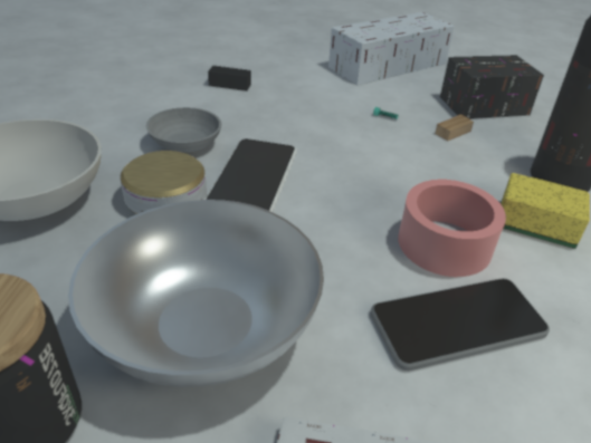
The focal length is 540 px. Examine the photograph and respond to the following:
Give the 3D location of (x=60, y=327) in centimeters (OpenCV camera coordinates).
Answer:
(-18.8, 8.6, 44.6)

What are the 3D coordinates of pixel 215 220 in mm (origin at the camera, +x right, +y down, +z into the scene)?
(-73, -1, 496)

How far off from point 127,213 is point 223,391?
0.791ft

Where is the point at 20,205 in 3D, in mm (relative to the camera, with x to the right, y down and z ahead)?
(-245, -14, 499)

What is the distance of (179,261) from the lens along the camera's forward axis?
0.490 meters

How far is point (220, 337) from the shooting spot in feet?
1.438

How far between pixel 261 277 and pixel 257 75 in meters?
0.465

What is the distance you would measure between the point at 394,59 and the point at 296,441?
2.178 ft

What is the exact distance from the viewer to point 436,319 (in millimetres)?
456

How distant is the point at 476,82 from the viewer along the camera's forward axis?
2.411 ft

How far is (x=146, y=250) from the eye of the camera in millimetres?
478

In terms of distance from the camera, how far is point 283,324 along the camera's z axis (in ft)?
1.436

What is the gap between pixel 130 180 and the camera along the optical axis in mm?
552

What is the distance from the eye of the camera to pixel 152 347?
42.6 centimetres

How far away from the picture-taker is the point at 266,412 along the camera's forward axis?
391 mm
